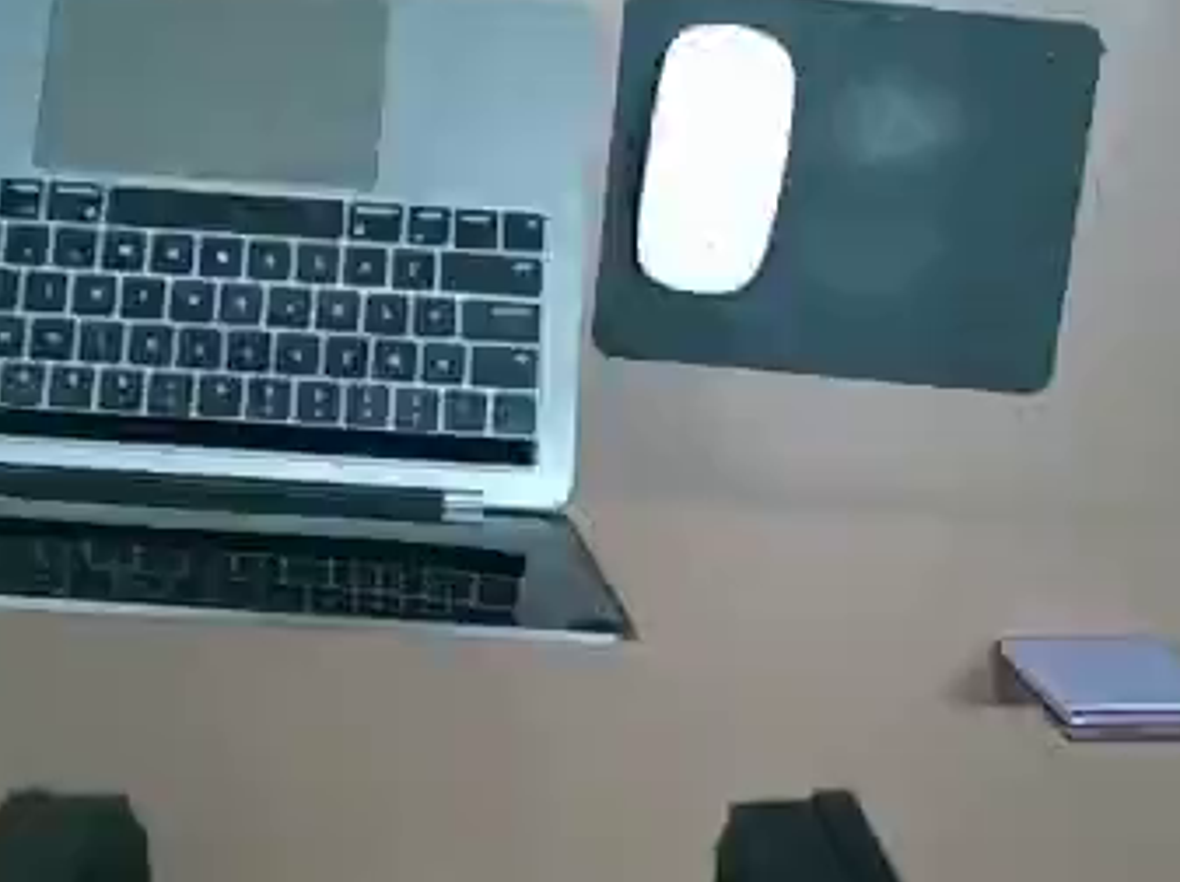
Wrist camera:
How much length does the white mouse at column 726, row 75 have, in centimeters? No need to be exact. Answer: 11 cm
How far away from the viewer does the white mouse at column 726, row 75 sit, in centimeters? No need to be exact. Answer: 56 cm
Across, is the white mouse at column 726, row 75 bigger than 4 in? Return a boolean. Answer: false
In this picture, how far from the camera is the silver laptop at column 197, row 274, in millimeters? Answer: 530 mm
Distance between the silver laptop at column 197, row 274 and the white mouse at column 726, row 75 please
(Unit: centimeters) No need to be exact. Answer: 23 cm
